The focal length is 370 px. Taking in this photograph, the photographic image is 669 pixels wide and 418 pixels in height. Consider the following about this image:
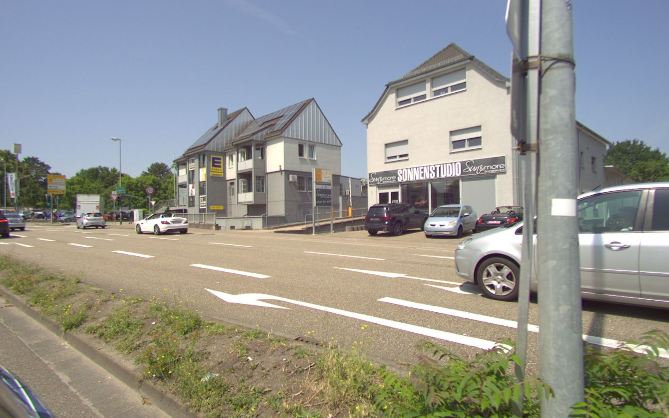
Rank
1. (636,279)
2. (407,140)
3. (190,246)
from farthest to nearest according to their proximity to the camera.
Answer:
(407,140) → (190,246) → (636,279)

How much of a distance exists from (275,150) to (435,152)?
16676mm

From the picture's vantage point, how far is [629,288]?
4407 millimetres

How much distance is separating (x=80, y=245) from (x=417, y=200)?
2188 centimetres

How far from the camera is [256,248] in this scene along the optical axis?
13549 millimetres

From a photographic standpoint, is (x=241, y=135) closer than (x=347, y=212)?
No

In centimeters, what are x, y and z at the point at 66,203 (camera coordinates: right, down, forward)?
(-4806, -90, 6516)

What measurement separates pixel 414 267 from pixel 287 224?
1034 inches

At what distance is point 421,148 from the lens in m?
23.9

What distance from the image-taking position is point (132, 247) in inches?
581

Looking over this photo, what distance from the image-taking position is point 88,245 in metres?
15.9

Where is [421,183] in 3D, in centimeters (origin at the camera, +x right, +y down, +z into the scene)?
(554, -161, 2393)

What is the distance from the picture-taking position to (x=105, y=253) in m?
12.7

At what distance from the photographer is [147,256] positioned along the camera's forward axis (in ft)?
37.8

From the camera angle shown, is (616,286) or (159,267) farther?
(159,267)

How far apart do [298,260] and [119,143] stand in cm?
4305

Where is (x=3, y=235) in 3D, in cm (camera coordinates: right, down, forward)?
(-1967, 154, 2143)

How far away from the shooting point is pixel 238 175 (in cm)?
3730

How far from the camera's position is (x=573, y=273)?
4.84m

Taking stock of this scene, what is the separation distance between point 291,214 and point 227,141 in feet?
43.6

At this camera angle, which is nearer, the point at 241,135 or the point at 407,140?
the point at 407,140

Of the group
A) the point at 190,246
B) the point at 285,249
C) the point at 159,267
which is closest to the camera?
the point at 159,267

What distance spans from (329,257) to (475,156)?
14100 millimetres
